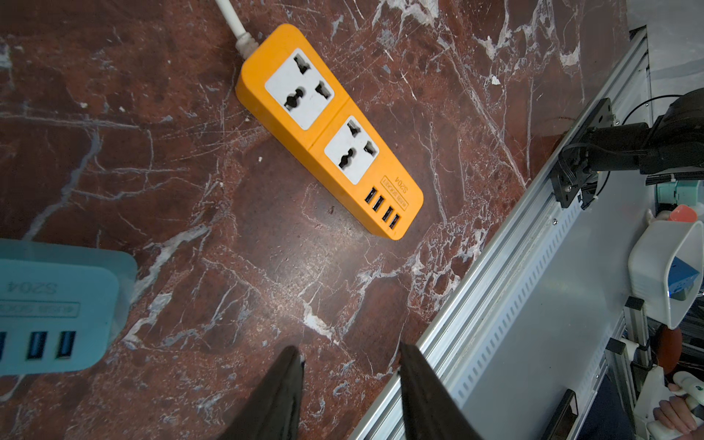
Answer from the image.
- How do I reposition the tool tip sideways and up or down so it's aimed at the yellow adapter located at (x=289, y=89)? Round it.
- 4 cm left, then 9 cm up
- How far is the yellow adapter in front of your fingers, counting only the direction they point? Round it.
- 11 cm
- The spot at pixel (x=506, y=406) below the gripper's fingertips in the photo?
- yes
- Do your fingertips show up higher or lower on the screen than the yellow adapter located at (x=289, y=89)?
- lower
